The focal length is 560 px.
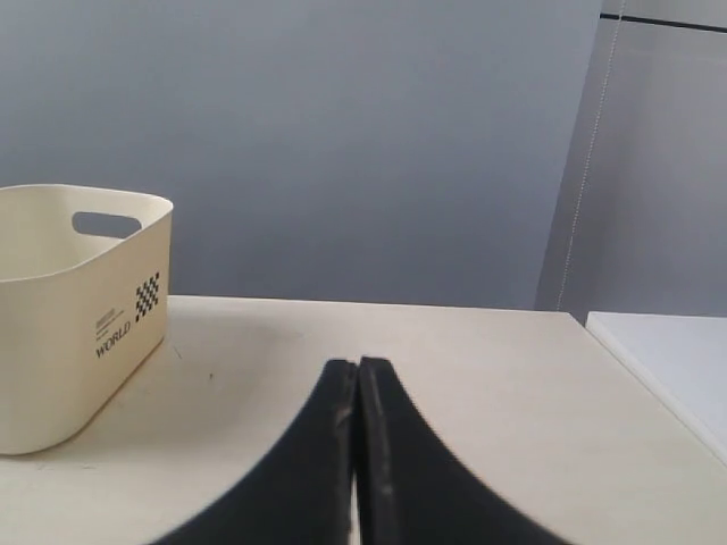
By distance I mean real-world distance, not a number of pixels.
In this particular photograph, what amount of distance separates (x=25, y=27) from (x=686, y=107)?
1115mm

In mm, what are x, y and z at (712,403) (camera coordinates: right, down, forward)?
(329, 145, 529)

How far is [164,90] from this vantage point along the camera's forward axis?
0.913 meters

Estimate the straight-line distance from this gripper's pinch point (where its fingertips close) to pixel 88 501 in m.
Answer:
0.351

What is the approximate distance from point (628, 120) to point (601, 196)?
0.144m

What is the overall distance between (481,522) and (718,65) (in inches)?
46.40

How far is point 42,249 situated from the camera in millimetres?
592

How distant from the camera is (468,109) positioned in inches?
38.12

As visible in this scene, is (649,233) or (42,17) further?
(649,233)

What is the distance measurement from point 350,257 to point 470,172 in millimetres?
268

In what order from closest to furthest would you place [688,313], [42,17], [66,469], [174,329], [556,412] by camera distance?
1. [66,469]
2. [556,412]
3. [174,329]
4. [42,17]
5. [688,313]

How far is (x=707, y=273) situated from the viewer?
1138 millimetres

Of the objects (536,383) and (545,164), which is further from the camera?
(545,164)

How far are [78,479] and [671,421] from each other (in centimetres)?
50.2

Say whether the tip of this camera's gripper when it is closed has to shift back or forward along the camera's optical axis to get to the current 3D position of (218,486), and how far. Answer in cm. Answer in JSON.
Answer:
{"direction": "forward", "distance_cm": 28.6}

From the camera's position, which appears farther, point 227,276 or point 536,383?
point 227,276

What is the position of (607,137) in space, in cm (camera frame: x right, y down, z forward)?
(44.6, -20.3, 102.7)

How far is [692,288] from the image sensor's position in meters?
1.147

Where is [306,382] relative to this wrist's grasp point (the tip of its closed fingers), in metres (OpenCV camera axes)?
(-0.053, 0.097, 0.422)

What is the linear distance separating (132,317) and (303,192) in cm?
52.7

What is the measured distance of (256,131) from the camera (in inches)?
37.28

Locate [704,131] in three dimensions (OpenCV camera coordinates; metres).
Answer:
(0.629, -0.217, 1.038)

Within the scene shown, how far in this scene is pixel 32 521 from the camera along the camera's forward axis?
36.3cm

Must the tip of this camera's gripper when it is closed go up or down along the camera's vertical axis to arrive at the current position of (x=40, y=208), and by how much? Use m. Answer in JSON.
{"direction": "up", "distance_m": 0.075}

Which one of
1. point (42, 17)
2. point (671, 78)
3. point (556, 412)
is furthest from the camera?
point (671, 78)

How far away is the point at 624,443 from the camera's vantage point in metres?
0.486

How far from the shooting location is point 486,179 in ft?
3.329
